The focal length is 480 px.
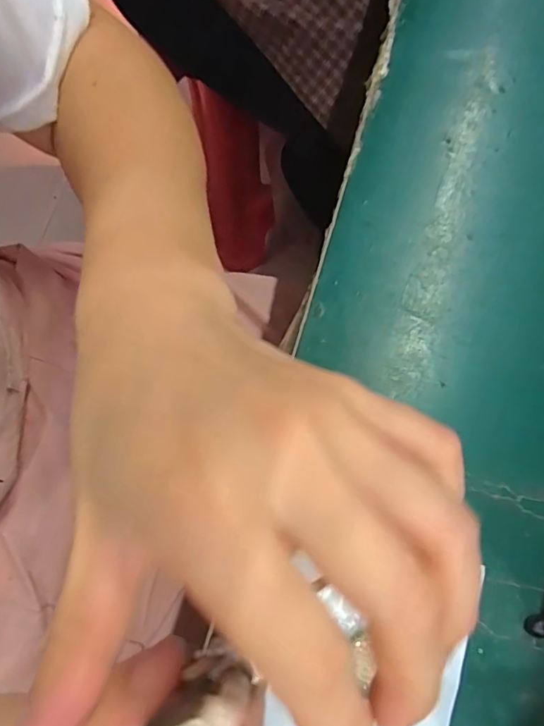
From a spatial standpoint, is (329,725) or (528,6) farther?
(528,6)

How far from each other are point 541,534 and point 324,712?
171 millimetres

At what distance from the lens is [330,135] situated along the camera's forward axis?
1.992 ft

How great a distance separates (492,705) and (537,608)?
0.047m

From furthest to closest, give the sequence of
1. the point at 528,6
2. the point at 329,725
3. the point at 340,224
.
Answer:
the point at 528,6
the point at 340,224
the point at 329,725

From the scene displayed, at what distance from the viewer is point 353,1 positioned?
547 millimetres

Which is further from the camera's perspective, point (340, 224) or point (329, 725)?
point (340, 224)

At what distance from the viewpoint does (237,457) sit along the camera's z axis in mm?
101

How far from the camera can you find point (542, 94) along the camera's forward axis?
11.47 inches

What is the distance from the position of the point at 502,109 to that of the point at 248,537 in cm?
29.8

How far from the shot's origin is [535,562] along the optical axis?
213 mm

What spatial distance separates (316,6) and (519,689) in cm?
62.4

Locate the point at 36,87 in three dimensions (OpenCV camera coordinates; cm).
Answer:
(-10.5, -12.0, 23.5)

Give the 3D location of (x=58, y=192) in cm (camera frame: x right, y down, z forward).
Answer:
(-52.4, -40.0, 126.5)

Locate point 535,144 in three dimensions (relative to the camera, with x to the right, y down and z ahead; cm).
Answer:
(14.9, -11.7, 28.0)

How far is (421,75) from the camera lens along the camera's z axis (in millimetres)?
299

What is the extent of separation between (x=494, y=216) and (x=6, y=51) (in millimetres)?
241

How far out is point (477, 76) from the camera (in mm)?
297

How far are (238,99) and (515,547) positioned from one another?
26.36 inches

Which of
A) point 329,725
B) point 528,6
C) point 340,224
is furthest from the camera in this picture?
point 528,6

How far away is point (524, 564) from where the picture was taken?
213 millimetres

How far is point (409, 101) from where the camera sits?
293 millimetres
